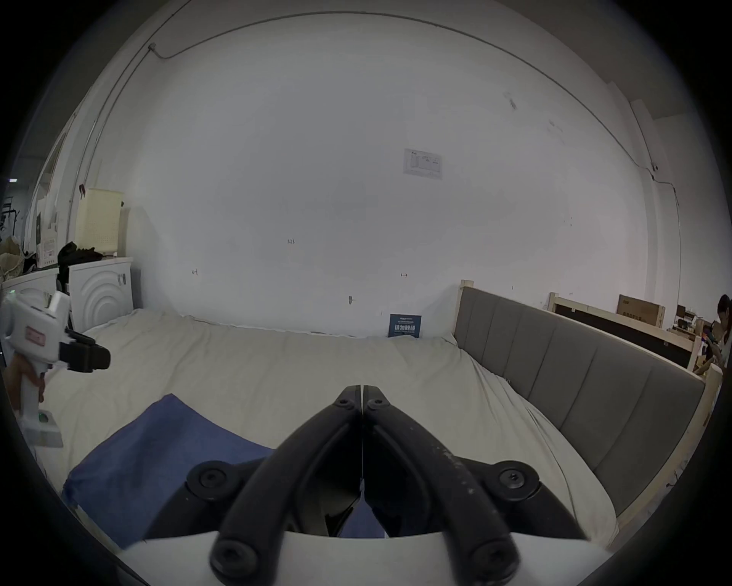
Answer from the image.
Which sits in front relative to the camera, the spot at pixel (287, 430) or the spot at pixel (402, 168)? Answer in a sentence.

Comparing how far the spot at pixel (287, 430) and the spot at pixel (402, 168) are from the camera, the nearer is the spot at pixel (287, 430).

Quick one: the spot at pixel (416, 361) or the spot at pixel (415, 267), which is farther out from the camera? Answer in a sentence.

Comparing how far the spot at pixel (415, 267) and the spot at pixel (416, 361) are from the camera, the farther is the spot at pixel (415, 267).

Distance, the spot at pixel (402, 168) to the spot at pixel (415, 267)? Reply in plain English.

Straight-line distance, the spot at pixel (402, 168) to the spot at pixel (415, 267): 54.8 cm.

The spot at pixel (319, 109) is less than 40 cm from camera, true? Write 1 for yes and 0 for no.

0

